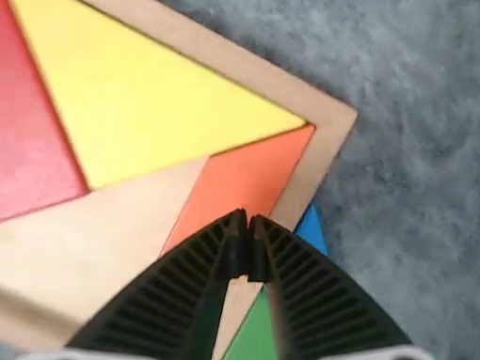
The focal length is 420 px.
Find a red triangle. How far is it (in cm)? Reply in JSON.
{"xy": [24, 171], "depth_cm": 12.9}
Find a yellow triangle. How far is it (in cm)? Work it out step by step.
Location: (142, 110)
Edge pixels: (83, 170), (152, 39)
Span in pixels = sqrt((152 - 83)^2 + (170 - 39)^2) = 148 px
Physical span: about 4.5 cm
Depth = focal length * physical span / span in pixels = 420 * 4.5 / 148 = 12.8 cm
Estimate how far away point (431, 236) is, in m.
0.153
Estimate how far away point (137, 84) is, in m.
0.125
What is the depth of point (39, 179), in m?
0.129
